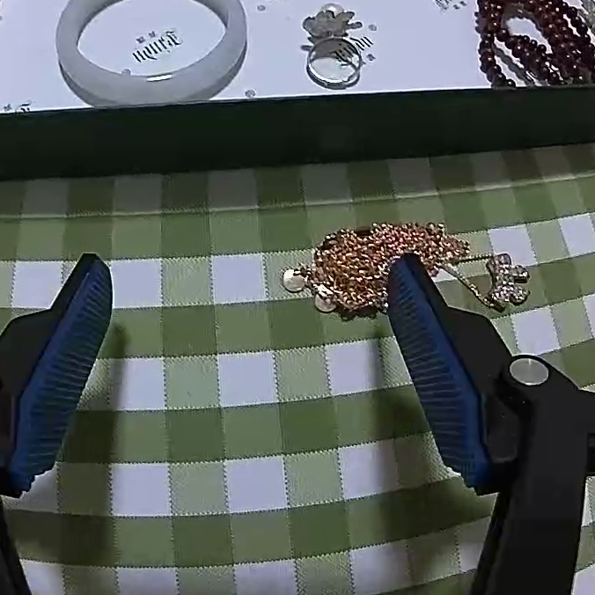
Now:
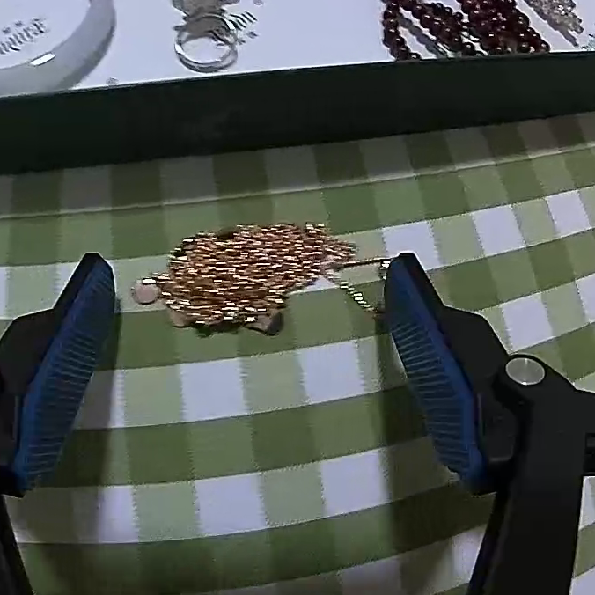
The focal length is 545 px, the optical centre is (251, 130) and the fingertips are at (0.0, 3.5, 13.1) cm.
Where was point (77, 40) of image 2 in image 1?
[218, 54]
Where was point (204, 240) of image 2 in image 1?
[346, 235]
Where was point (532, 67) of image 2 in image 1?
out of view
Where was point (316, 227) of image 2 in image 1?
[437, 227]
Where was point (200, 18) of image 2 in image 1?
[326, 40]
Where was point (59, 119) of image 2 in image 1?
[205, 125]
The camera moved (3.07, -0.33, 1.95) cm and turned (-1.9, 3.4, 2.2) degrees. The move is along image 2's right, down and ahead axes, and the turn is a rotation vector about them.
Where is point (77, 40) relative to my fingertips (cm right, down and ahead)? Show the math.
Same point in image 1: (218, 54)
Lens distortion: small
With the camera's turn undone = (218, 54) rotated by (1.9, -3.4, -2.2) degrees = (182, 37)
Disparity in x = 182 - 77 = 105 px
Pixels from centre = 182 - 251 = -69 px
Depth = (focal length · move right - pixels from centre · move ahead) / disparity = (545 · 3.07 - (-69) · 1.95) / 105 = (1673.15 - (-134.55)) / 105 = 1807.7 / 105 = 17.2 cm
Right of the camera ≈ -5.7 cm
Down from the camera ≈ -3.0 cm
Offset = (right, down, depth) - fingertips = (-5.7, -3.0, 17.2) - (0.0, 3.5, 13.1) = (-5.7, -6.5, 4.1) cm
Between the fingers? no
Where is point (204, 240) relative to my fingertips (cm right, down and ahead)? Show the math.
Same point in image 1: (346, 235)
Lens distortion: small
With the camera's turn undone = (346, 235) rotated by (1.9, -3.4, -2.2) degrees = (316, 212)
Disparity in x = 316 - 204 = 112 px
Pixels from centre = 316 - 251 = 65 px
Depth = (focal length · move right - pixels from centre · move ahead) / disparity = (545 · 3.07 - 65 · 1.95) / 112 = (1673.15 - 126.75) / 112 = 1546.4 / 112 = 13.8 cm
Right of the camera = (x - centre x) · depth / focal length = (204 - 251) · 13.8 / 545 = -1.2 cm
Down from the camera = (y - centre y) · depth / focal length = (240 - 130) · 13.8 / 545 = 2.8 cm
Offset = (right, down, depth) - fingertips = (-1.2, 2.8, 13.8) - (0.0, 3.5, 13.1) = (-1.2, -0.7, 0.7) cm
Between the fingers? maybe
